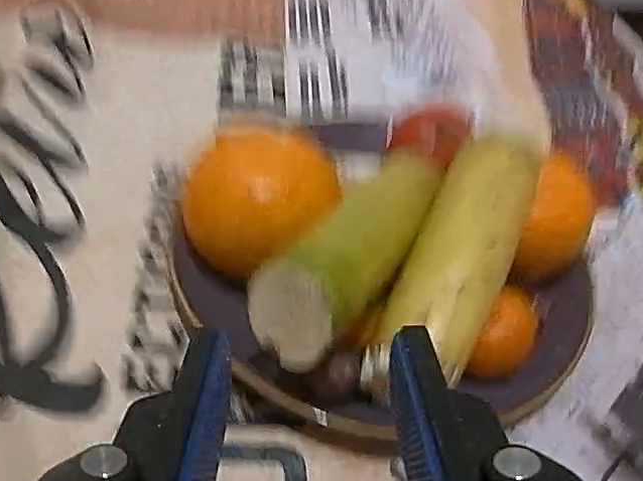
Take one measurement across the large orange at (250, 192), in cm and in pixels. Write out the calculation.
Physical span ≈ 6.4 cm
Opposite edges: (192, 245), (310, 139)
Apparent span = sqrt((310 - 192)^2 + (245 - 139)^2) = 159 px
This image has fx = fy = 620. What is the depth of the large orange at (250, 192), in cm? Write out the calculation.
Depth = focal length * physical span / apparent span = 620 * 6.4 / 159 = 25.0 cm
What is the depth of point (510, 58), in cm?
41.6
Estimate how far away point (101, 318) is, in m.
0.242
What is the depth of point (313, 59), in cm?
40.4
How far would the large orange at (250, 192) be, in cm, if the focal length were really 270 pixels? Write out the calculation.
Depth = focal length * physical span / apparent span = 270 * 6.4 / 159 = 10.9 cm
